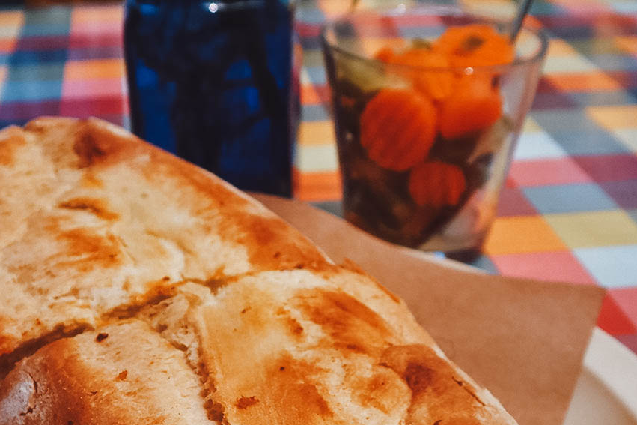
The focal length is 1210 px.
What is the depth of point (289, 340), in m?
0.30
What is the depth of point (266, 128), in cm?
41.5
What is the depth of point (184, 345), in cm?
30.5
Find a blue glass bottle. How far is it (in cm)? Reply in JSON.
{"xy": [211, 22], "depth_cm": 38.8}
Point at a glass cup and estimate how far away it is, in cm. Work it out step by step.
Position in the image: (427, 120)
Edge pixels: (422, 248), (433, 10)
Apparent size = sqrt((433 - 422)^2 + (248 - 10)^2) = 238 px
Real size: about 7.8 cm
Distance from the camera = focal length * real size / apparent size = 1210 * 7.8 / 238 = 39.7 cm
